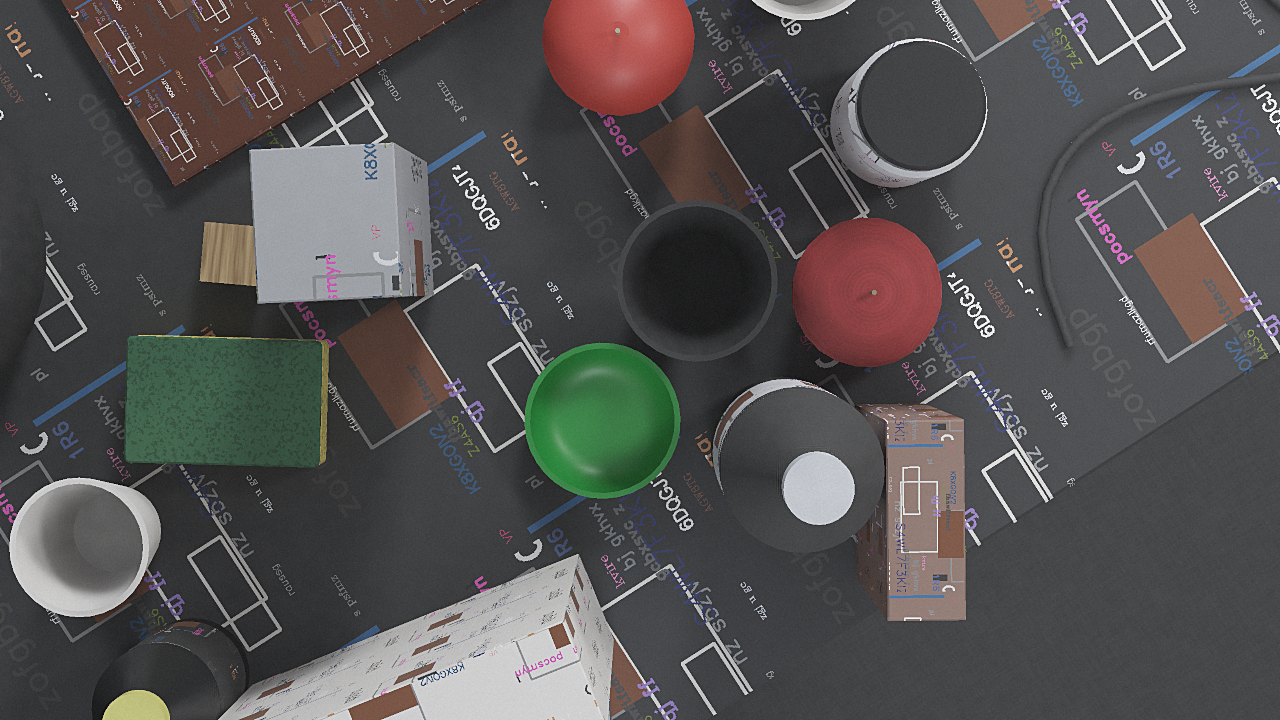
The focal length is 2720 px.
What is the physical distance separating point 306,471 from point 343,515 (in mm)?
31

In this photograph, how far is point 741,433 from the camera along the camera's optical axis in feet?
4.113

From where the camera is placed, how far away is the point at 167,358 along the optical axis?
1413 mm

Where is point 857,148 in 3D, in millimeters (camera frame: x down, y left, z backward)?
(-103, -106, -1330)

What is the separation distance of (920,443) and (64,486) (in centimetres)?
42.9

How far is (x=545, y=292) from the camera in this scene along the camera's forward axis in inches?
56.96

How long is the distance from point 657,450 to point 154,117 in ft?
1.043

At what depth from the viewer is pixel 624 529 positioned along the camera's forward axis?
1.450m

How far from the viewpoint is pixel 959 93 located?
129.4cm

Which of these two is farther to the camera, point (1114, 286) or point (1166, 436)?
point (1166, 436)

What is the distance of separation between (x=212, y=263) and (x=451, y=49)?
17.0 centimetres

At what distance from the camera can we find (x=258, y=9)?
4.699 ft

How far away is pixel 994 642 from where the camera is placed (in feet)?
7.326

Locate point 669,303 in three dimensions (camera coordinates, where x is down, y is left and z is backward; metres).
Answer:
(-0.030, -0.016, -1.443)

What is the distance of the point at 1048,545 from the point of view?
87.83 inches

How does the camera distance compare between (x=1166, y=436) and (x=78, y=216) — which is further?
(x=1166, y=436)
